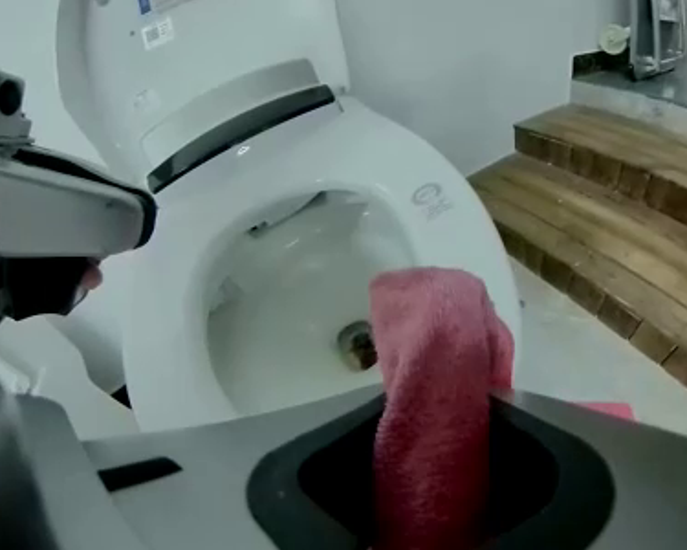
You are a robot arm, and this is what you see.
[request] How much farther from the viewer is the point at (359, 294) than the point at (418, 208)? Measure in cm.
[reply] Approximately 27.3 cm.
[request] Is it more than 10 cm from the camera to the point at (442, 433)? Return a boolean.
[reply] False
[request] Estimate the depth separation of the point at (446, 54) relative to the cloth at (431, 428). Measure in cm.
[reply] About 51.5 cm.
